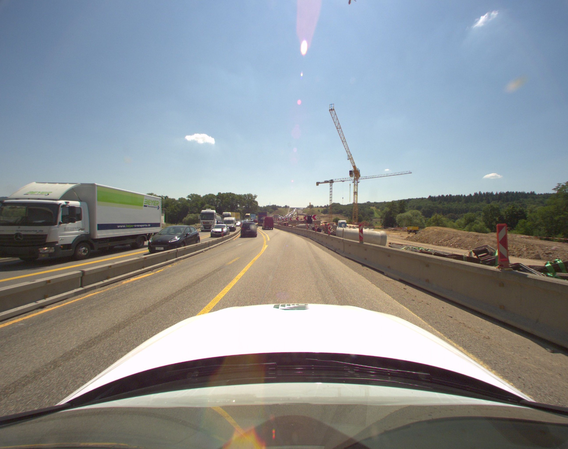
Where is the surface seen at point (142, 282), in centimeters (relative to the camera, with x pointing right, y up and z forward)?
(-386, -154, 562)

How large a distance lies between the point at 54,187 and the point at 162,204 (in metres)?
6.60

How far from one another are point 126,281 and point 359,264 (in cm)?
726

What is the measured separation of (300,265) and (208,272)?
3.18 meters

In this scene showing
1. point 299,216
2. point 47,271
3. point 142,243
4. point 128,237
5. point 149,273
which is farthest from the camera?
point 299,216

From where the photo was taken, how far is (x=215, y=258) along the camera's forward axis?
9.58 m

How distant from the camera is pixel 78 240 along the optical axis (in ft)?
29.9

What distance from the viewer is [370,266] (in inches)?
290

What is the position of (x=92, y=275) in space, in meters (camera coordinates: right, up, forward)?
(-4.55, -1.20, 4.95)

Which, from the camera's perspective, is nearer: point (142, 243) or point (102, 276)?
point (102, 276)

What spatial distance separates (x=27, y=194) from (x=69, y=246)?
113 inches

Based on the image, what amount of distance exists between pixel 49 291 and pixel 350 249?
29.4 ft

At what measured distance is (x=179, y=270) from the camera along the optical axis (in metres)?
6.95

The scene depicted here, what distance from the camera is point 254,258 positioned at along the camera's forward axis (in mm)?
9504

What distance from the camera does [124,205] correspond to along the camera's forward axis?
466 inches

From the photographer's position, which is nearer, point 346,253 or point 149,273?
point 149,273

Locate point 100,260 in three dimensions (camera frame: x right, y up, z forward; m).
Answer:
(-8.05, -1.59, 9.14)

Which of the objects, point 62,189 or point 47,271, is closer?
point 47,271

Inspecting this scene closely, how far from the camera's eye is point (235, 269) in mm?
7188

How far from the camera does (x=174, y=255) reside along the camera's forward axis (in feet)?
28.3

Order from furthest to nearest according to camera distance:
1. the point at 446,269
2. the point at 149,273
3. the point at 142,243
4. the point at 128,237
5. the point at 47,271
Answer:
the point at 142,243 > the point at 128,237 > the point at 47,271 > the point at 149,273 > the point at 446,269

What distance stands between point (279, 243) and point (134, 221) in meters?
9.34

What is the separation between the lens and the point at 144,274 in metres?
6.51
